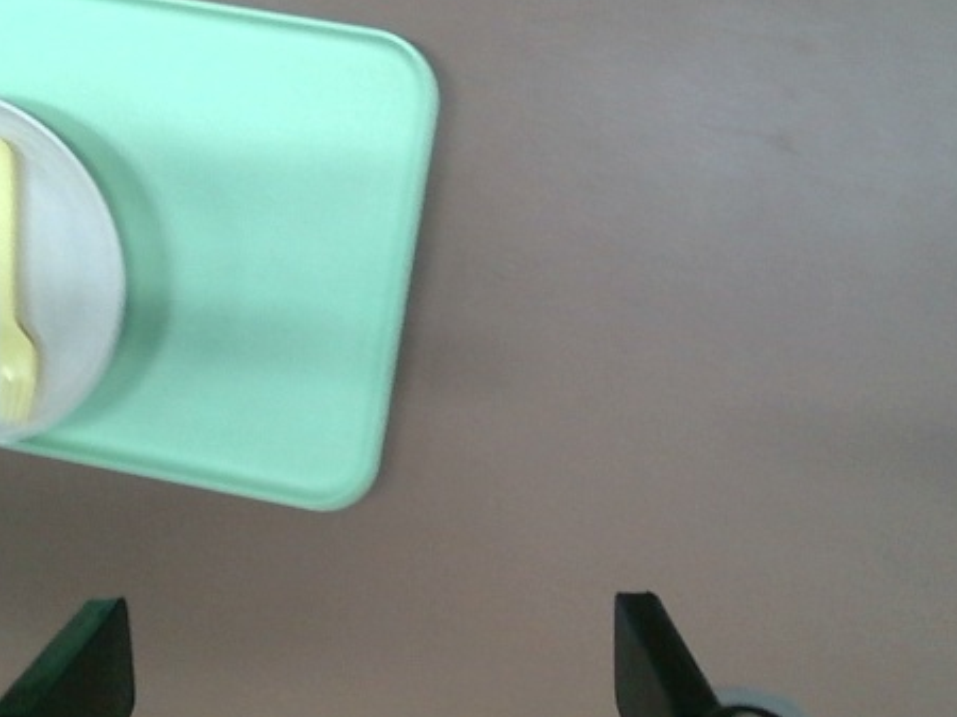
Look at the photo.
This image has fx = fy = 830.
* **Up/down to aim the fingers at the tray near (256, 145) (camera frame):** up
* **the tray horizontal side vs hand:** left
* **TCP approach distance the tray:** 29.4 cm
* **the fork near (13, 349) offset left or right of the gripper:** left by 22.2 cm
